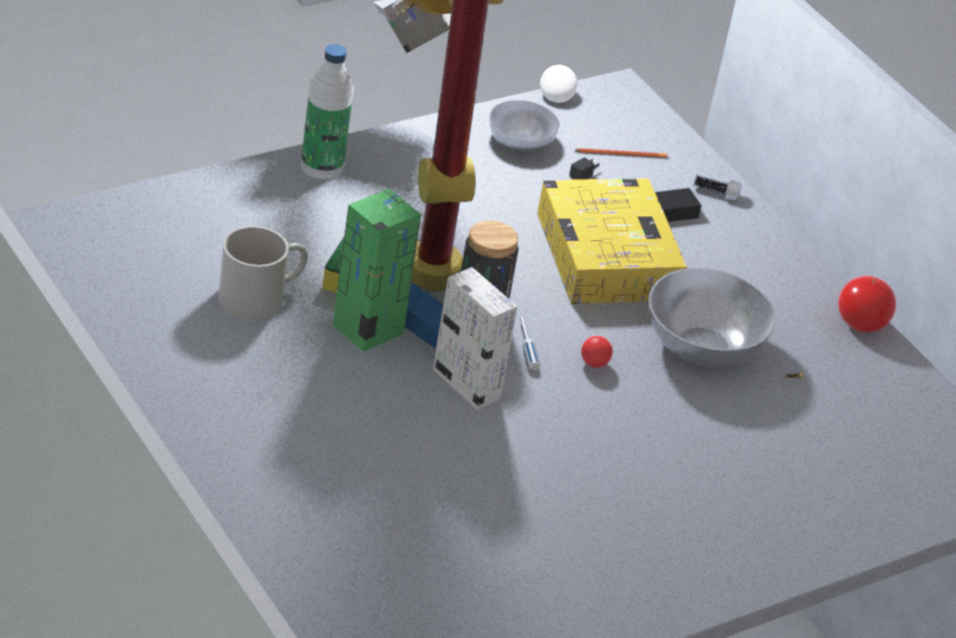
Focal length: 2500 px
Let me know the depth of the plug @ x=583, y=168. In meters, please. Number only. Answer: 3.67
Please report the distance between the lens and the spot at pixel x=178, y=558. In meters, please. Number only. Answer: 2.79
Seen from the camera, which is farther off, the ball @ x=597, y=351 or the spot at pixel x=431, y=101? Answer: spot at pixel x=431, y=101
